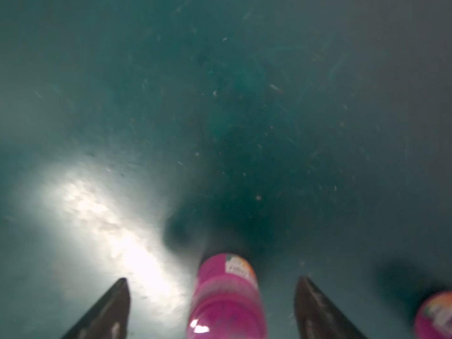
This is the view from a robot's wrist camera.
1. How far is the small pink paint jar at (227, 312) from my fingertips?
The distance from the fingertips to the small pink paint jar at (227, 312) is 1.4 cm.
